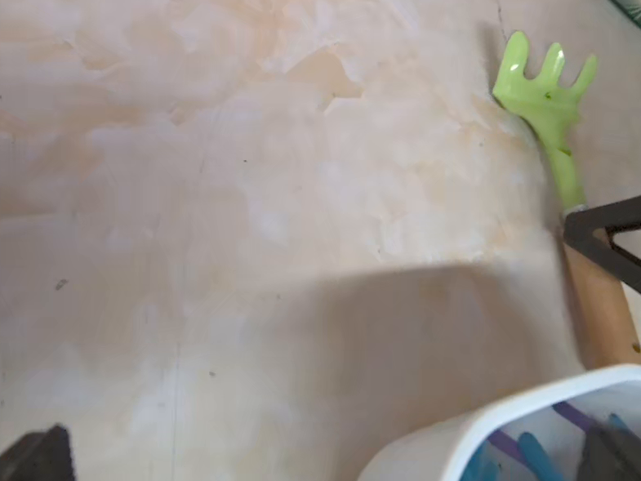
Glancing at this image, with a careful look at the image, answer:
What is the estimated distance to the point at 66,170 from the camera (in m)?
0.192

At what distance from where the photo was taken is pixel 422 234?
0.272m

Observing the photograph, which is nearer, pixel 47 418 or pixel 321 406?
pixel 47 418

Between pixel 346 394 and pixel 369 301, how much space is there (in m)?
0.037

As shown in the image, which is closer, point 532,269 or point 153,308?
point 153,308

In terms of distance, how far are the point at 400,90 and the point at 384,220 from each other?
0.073 meters

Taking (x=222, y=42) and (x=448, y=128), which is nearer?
(x=222, y=42)

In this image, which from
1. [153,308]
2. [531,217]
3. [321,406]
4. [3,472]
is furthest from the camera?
[531,217]

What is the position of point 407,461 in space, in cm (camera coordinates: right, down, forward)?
(2.8, 6.4, 18.8)

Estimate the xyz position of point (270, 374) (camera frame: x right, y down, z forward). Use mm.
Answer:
(-18, 45, 215)

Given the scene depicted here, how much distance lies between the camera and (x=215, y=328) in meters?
0.208

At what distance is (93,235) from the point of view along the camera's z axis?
0.192 metres

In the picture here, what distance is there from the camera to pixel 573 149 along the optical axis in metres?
0.362

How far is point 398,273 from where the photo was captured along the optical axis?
258 millimetres

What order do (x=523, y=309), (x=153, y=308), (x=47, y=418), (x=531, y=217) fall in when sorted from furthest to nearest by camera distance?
(x=531, y=217) > (x=523, y=309) > (x=153, y=308) > (x=47, y=418)

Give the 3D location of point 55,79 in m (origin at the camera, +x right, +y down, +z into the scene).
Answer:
(-0.097, -0.056, 0.196)

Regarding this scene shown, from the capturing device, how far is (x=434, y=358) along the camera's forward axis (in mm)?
258

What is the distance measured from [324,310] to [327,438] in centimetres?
4.4

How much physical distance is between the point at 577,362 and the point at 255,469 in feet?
0.628

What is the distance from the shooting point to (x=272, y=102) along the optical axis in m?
0.244

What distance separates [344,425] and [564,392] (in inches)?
3.21

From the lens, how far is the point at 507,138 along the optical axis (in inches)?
12.84

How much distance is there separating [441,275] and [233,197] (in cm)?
11.0
